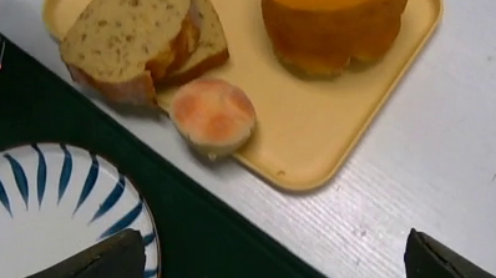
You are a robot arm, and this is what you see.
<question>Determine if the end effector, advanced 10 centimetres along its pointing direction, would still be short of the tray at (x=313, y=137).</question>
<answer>Yes</answer>
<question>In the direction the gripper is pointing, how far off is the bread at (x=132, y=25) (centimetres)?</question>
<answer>25.3</answer>
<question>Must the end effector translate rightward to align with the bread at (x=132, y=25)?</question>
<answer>No</answer>
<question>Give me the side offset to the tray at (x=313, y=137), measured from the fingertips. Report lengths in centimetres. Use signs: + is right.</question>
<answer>2.0</answer>
